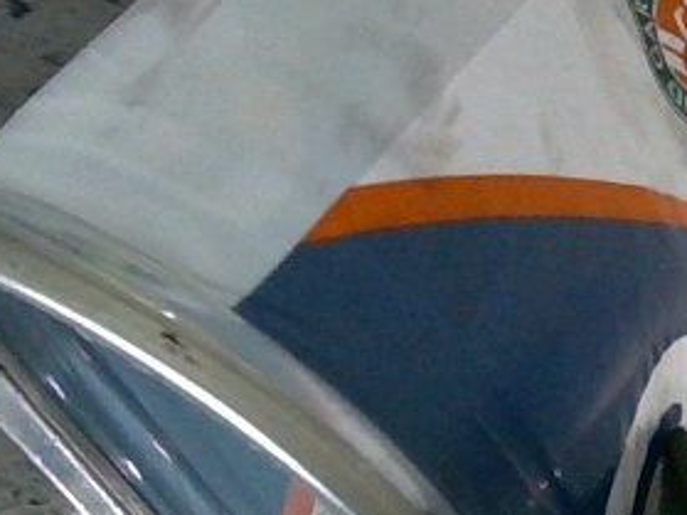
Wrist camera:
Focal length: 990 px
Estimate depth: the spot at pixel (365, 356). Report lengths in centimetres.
7.5 centimeters

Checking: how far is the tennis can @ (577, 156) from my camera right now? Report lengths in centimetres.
9.2 centimeters

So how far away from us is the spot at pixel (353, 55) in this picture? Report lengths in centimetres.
8.5 centimeters

